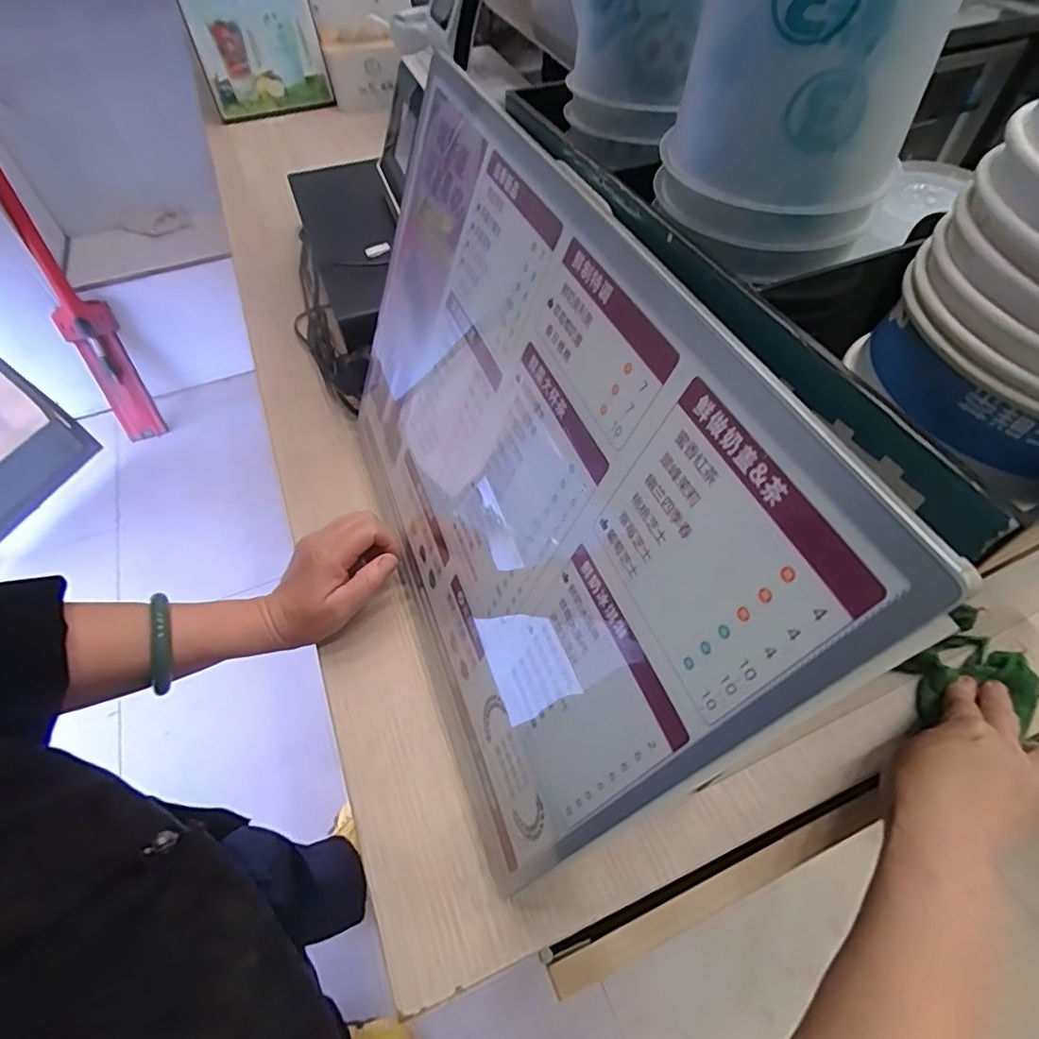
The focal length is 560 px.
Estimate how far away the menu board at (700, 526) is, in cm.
33.7
